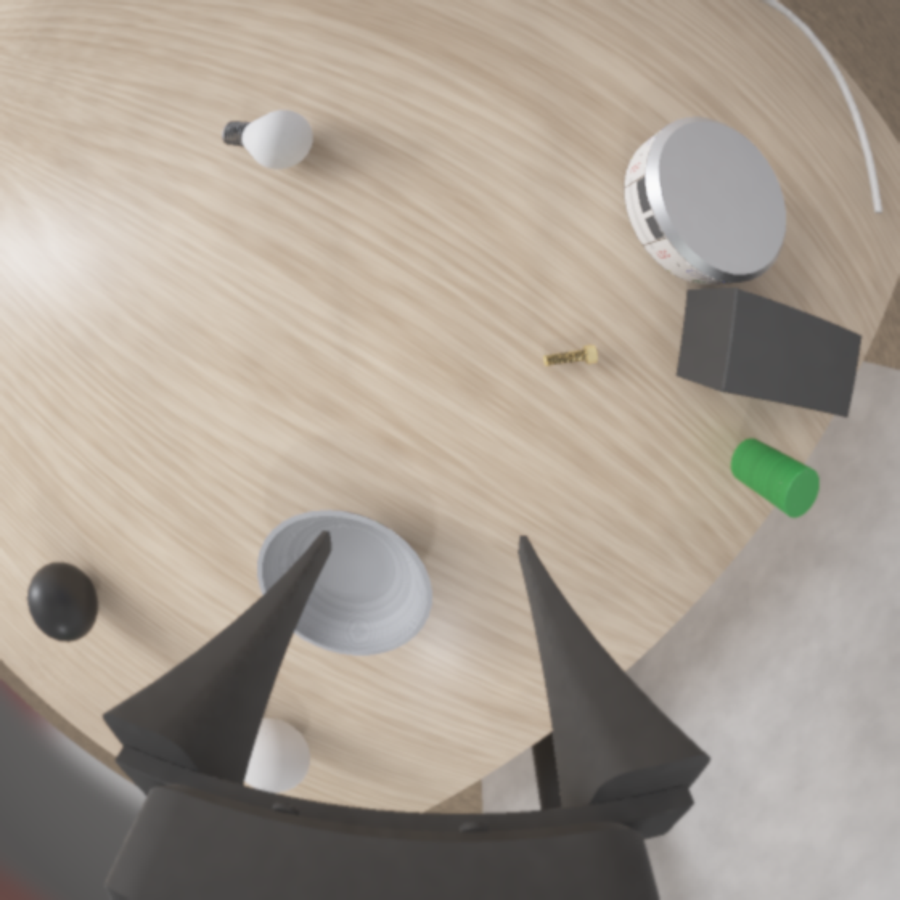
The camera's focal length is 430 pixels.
**Please estimate how far the bulb lies ahead of the gripper tips along its pointing axis. (in meters) Use a full sentence.**
The forward offset of the bulb from the gripper's fingertips along the approach axis is 0.025 meters.

**Is the cylinder at pixel (775,476) left or right of the gripper, and by how much (meters)? Use a full sentence.**
The lateral move that lines the hand up with the cylinder at pixel (775,476) is 0.181 meters to the right.

**Does the TCP fall short of the can at pixel (706,203) after 0.0095 meters along its heading?**
Yep

**What's the straight-line gap from fingertip to the bolt (meters)? Use a full sentence.**
From the fingertips, the distance to the bolt comes to 0.111 meters.

**Compare the ball at pixel (278,757) and the bowl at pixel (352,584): which is nearer the fingertips? Use a full sentence.**
The fingertips lie closer to one of the ball at pixel (278,757) and the bowl: the bowl.

**Tell me the end-effector-frame translation to the block. (in meters) Use a full sentence.**
Expressed in the hand's own frame, the displacement to the block is 0.156 meters to the right, 0.086 meters up and 0.010 meters forward.

**Quick one: lateral offset from the jaws to the ball at pixel (63,601) (meters)? Use a full sentence.**
The sideways correction needed to align the end effector with the ball at pixel (63,601) is 0.276 meters to the left.

